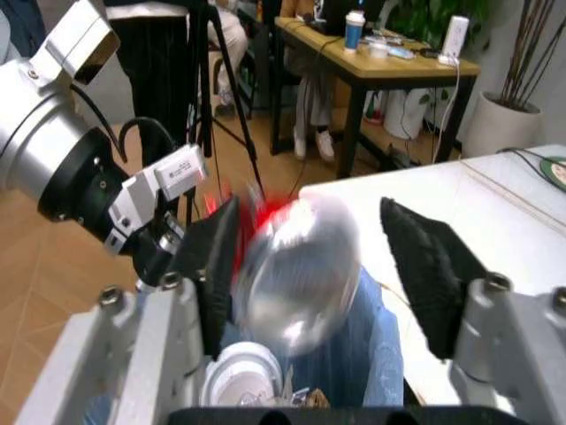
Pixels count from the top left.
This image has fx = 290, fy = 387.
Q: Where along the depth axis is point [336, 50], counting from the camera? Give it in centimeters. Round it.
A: 140 cm
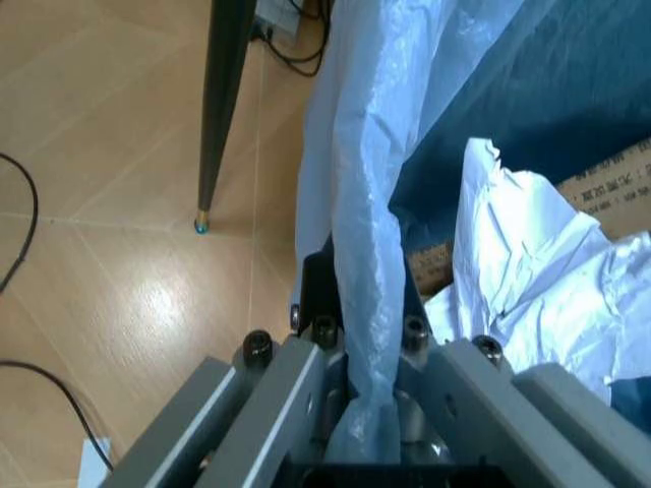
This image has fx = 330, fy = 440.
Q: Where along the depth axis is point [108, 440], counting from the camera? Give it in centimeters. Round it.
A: 65 cm
